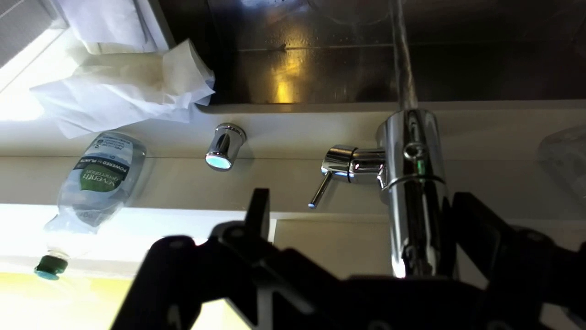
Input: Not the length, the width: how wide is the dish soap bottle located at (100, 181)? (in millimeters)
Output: The dish soap bottle located at (100, 181): about 74 millimeters.
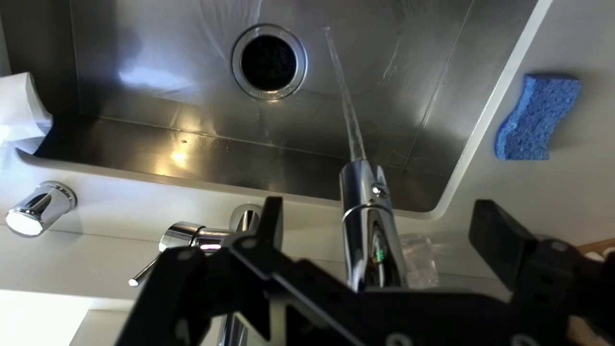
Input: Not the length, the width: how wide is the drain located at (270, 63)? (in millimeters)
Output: The drain located at (270, 63): about 115 millimeters.
